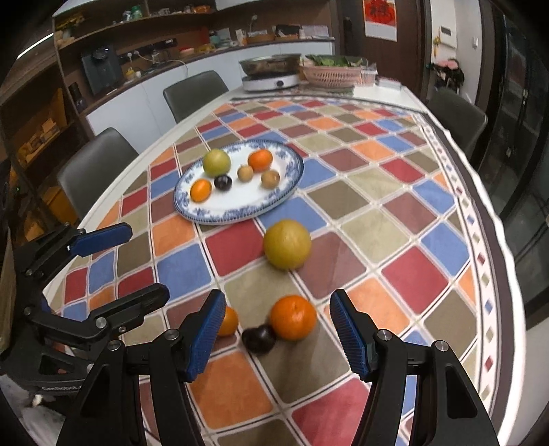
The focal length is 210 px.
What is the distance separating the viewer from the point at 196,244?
0.26 meters

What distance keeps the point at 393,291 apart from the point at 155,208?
1.247 ft

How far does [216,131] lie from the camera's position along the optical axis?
1.631ft

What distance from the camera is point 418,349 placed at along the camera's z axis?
6.9 cm

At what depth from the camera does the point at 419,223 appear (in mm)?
241

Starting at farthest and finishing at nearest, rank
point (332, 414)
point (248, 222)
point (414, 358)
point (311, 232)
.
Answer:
point (248, 222), point (311, 232), point (332, 414), point (414, 358)

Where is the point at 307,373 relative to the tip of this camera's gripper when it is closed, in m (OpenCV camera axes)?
(0.026, 0.084, 0.029)

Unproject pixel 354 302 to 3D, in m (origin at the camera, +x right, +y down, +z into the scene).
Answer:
(0.076, 0.065, 0.194)

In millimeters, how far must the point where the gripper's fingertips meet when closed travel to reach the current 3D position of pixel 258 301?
86

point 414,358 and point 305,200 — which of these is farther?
point 305,200

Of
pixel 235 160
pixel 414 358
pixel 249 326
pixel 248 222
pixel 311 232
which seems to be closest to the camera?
pixel 414 358

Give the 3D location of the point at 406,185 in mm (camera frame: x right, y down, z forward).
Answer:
(206, -83, 288)

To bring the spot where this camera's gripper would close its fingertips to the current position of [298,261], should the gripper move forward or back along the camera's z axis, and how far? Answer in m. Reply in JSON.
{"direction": "forward", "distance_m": 0.074}

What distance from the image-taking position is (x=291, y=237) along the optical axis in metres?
0.20

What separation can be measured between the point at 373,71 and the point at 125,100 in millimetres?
1233

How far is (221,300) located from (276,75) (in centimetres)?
84.8

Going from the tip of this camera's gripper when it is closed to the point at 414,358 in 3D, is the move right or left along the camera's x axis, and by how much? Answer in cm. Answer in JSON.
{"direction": "right", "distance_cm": 5.7}

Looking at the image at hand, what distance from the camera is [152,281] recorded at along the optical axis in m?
0.24

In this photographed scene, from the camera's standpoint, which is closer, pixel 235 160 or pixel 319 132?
pixel 235 160

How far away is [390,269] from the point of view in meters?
0.21

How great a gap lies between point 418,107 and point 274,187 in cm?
70.1

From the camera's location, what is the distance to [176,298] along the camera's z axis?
0.22 meters

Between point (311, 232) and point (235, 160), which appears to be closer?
point (311, 232)

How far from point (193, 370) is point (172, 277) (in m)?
0.20

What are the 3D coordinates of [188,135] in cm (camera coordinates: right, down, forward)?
(-25.5, -29.1, 51.8)

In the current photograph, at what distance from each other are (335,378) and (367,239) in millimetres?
159

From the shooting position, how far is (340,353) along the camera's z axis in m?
0.17
